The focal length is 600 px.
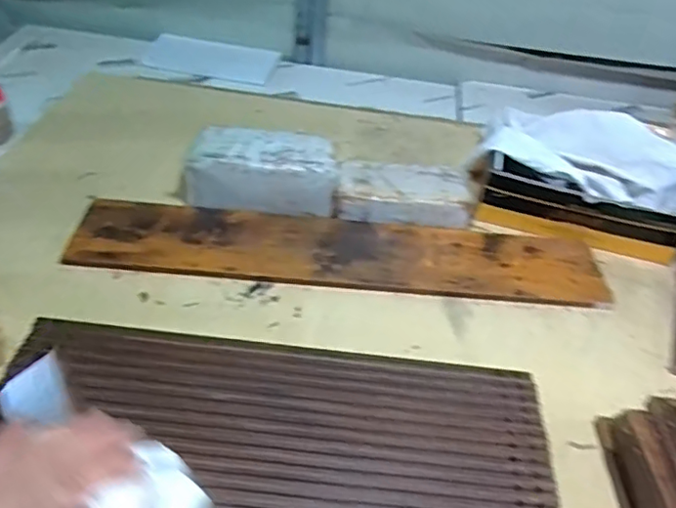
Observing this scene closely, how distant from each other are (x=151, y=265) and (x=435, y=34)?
2.994 ft

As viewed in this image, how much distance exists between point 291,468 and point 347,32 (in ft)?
3.309

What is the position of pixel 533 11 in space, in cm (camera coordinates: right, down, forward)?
(47.2, -58.5, 143.5)

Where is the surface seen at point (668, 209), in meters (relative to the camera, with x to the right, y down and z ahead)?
(0.489, -0.066, 0.880)

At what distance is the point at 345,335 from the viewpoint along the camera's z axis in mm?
756

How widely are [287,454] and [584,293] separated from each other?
0.493 metres

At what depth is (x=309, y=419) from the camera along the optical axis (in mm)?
607

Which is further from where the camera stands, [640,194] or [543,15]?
[543,15]

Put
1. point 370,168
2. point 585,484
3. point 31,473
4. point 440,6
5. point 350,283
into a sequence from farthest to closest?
point 440,6 → point 370,168 → point 350,283 → point 585,484 → point 31,473

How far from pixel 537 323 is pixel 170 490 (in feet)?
1.824

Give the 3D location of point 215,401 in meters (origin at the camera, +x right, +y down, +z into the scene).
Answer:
(-0.125, 0.150, 0.609)

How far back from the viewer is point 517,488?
1.866 ft

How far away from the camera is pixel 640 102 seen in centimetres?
137.7

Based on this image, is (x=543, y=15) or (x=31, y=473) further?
(x=543, y=15)

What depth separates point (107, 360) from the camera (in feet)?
2.052

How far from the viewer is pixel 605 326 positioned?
0.797 metres

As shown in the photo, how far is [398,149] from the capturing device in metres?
1.136

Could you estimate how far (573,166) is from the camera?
2.965 ft

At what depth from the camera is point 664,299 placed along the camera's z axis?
853mm

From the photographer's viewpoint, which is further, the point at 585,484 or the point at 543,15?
the point at 543,15

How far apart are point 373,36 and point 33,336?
0.993 meters

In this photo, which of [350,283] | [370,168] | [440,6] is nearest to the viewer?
[350,283]

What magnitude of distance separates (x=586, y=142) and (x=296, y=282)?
1.778ft
